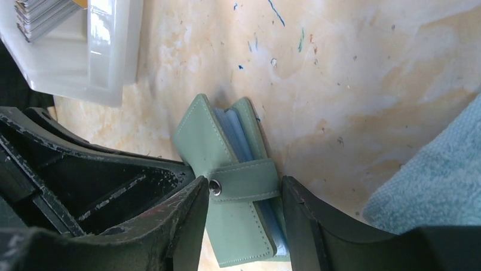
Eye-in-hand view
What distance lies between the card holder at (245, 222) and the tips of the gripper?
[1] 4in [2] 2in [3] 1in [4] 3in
3
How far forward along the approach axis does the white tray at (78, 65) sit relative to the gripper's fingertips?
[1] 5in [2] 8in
1
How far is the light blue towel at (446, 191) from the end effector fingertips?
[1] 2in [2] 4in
2
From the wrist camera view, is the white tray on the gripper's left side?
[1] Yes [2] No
1
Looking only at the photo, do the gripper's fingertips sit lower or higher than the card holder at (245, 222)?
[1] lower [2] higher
2
